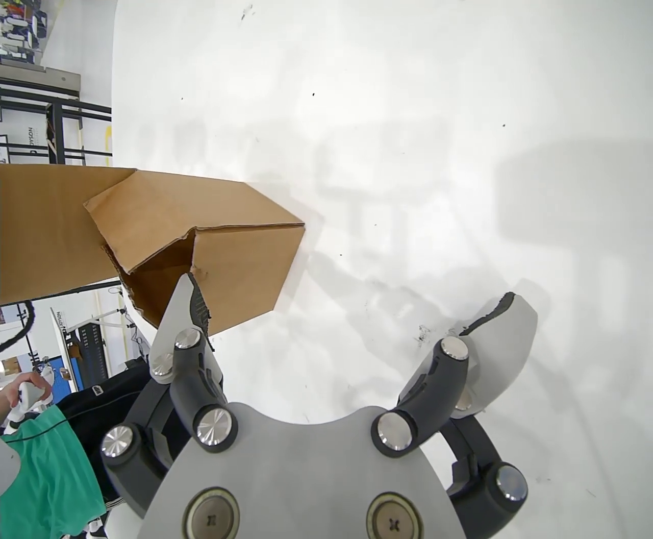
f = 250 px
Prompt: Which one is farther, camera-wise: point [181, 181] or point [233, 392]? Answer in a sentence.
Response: In this photo, of point [181, 181] and point [233, 392], the more distant one is point [233, 392].

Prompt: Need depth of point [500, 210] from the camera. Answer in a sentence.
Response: The camera sees point [500, 210] at a depth of 0.103 meters.

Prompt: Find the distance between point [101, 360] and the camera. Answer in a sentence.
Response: Point [101, 360] has a depth from the camera of 2.825 meters.

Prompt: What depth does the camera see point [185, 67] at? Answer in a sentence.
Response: From the viewpoint of this photo, point [185, 67] is 0.241 meters away.

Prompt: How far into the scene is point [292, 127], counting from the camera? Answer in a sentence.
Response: The estimated depth of point [292, 127] from the camera is 0.170 meters.

